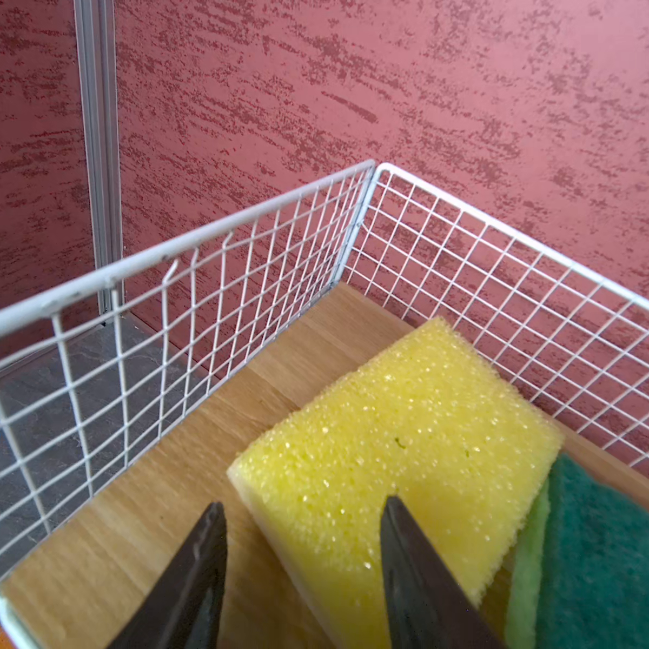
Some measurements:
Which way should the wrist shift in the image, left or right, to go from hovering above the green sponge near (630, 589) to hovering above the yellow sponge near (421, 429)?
left
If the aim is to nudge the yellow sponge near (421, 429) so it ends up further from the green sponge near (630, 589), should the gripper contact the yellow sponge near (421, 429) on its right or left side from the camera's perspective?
right
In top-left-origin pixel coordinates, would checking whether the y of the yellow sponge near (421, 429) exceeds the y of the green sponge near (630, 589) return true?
no
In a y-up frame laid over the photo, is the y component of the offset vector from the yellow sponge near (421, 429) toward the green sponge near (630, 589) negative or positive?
negative
